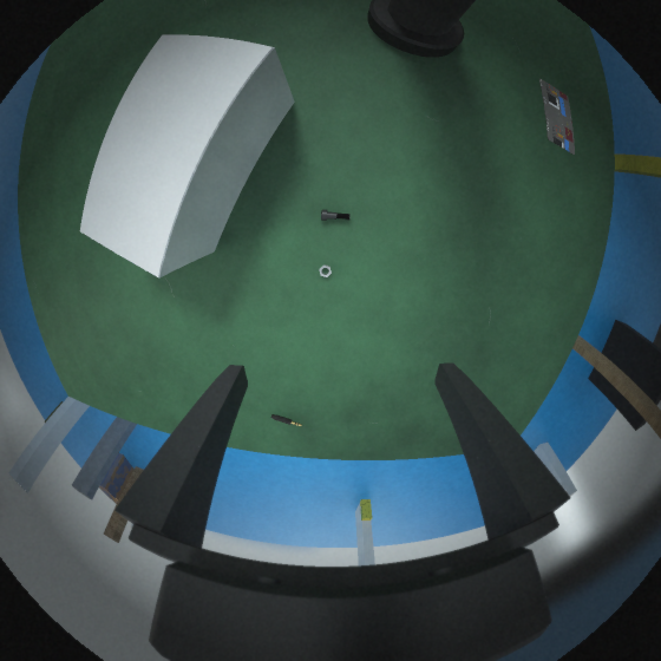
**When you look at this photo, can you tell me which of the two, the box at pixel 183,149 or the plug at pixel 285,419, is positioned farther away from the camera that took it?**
the plug

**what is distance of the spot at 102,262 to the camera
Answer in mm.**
199 millimeters

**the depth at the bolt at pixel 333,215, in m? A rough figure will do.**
0.19 meters

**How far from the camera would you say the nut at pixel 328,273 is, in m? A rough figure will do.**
0.21 meters

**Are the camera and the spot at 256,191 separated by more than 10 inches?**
nope

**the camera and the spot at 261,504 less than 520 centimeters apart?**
yep

